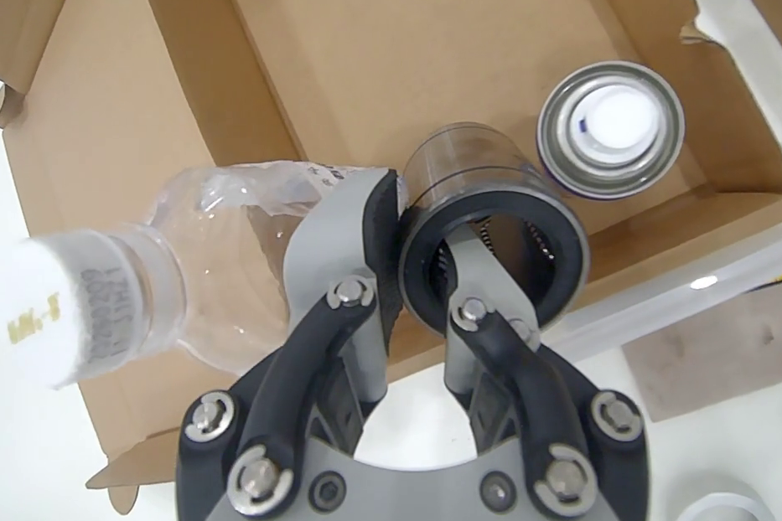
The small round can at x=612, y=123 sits 0.106 m from the camera.
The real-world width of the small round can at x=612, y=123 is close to 0.043 m.
